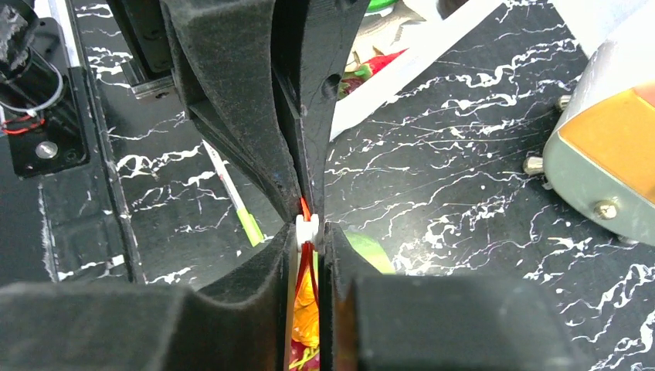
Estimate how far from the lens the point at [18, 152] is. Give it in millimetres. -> 354 mm
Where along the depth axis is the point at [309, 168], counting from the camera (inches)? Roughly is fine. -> 5 in
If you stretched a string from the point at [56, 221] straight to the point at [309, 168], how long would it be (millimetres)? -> 351 mm
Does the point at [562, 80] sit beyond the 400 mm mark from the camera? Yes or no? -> yes
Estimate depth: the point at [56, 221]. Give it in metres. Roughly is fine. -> 0.35 m
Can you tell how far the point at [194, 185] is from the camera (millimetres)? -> 378 mm
